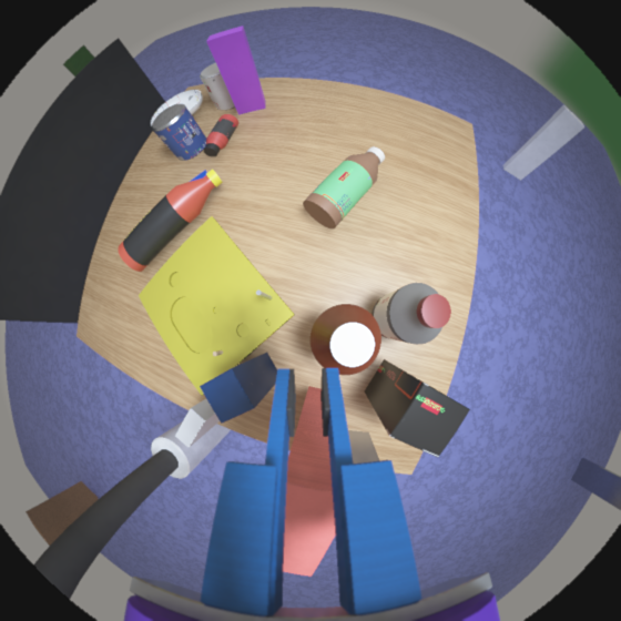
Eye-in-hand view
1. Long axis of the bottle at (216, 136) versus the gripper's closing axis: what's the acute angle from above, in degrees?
Approximately 75°
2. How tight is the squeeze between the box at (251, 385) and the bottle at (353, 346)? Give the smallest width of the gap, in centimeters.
Approximately 6.9 cm
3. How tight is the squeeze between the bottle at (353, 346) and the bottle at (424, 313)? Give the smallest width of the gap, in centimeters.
Approximately 1.8 cm
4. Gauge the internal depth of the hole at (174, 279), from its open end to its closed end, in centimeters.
Approximately 0.6 cm
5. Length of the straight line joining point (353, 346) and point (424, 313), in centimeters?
Approximately 7.6 cm
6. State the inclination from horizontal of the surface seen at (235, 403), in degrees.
Approximately 0°
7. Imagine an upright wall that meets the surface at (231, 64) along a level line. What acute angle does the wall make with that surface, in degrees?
Approximately 0°
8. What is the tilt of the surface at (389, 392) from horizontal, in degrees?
Approximately 90°
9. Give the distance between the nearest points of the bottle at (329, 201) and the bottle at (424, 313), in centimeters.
Approximately 11.5 cm
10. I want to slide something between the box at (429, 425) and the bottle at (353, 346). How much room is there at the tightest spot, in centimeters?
Approximately 4.1 cm
